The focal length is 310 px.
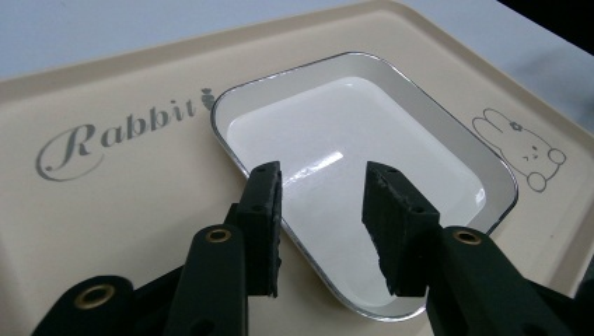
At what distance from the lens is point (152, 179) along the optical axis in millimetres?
162

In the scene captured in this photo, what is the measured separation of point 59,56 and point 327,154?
19.2 centimetres

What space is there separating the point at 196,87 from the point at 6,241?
0.425 ft

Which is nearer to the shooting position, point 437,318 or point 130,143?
point 437,318

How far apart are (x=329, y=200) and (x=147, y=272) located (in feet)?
0.327

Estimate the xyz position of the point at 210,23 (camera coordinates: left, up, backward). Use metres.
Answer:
(0.075, 0.126, -0.263)

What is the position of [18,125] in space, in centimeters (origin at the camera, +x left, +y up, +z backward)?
(15.0, 2.3, -16.3)

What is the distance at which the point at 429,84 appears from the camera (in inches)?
10.61

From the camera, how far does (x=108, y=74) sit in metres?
0.192

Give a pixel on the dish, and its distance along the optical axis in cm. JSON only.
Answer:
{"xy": [350, 133], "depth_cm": 21.3}

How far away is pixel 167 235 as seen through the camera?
5.77 inches

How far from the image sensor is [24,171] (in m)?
0.149

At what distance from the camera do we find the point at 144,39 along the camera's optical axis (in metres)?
0.232

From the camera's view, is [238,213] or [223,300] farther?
[238,213]

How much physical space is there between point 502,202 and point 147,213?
0.702 feet

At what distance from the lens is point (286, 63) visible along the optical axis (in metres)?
0.244

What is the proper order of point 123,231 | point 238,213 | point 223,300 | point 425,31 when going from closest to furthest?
point 223,300, point 238,213, point 123,231, point 425,31

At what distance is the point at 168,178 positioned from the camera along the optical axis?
0.538 ft
